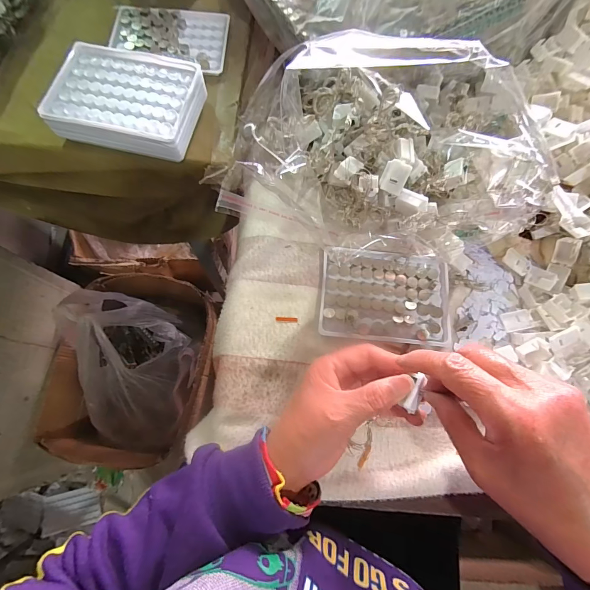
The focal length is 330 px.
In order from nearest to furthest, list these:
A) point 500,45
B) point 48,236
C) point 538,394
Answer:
point 538,394 → point 500,45 → point 48,236

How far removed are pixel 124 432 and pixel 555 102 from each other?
0.911 meters

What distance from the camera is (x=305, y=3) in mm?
343

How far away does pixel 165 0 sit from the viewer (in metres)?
0.404

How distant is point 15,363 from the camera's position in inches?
25.69

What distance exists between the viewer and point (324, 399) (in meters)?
0.234

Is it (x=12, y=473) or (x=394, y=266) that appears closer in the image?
(x=394, y=266)

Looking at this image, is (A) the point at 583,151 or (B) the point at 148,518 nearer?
(B) the point at 148,518

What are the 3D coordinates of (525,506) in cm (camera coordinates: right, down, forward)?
(11.7, 10.8, 16.7)

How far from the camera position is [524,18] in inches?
12.92

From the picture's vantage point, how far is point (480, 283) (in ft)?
1.138

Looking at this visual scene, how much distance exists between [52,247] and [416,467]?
1139 millimetres

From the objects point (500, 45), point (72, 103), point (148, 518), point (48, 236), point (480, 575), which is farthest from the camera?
point (48, 236)

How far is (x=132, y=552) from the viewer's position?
23.8 cm

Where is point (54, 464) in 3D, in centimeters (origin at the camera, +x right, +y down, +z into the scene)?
(-58.9, 41.5, 80.3)

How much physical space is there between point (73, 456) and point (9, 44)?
0.691 metres

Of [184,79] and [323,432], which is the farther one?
[184,79]

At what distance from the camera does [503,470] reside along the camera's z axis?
6.72 inches

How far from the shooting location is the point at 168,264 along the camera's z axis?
84.1 cm

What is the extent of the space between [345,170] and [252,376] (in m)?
0.211

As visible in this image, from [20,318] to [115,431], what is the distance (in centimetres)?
30.0

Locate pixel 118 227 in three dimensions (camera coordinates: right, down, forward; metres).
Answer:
(-0.257, -0.098, 0.478)

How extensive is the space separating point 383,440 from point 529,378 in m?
0.159
